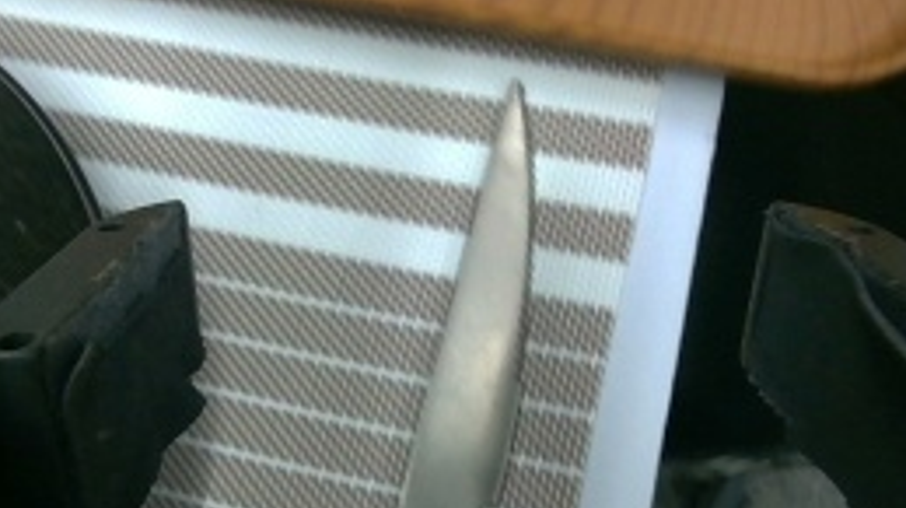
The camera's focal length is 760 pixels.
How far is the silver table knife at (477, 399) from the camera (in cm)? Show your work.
Real size ≈ 2.1 cm
Edge pixels: (429, 387), (517, 410)
Apparent size = sqrt((517 - 429)^2 + (410 - 387)^2) = 91 px
Depth = focal length * real size / apparent size = 760 * 2.1 / 91 = 17.5 cm
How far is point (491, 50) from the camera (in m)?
0.19
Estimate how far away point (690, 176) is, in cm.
17.9
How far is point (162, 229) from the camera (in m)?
0.10
